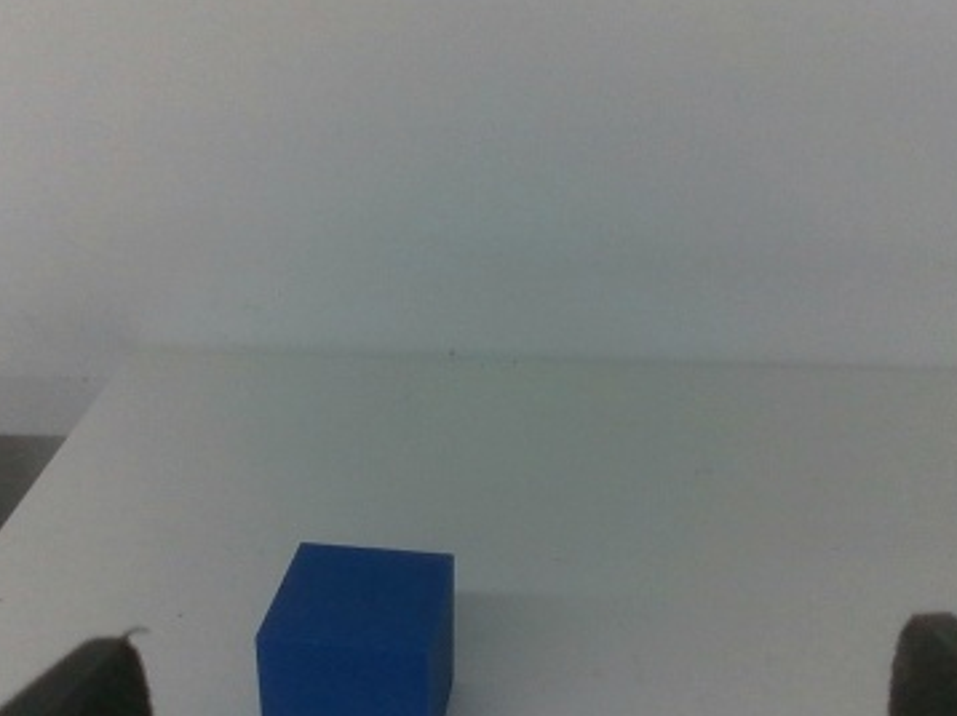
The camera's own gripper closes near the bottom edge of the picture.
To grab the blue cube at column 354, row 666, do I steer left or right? left
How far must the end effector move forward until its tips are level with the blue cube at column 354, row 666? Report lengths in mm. approximately 192 mm
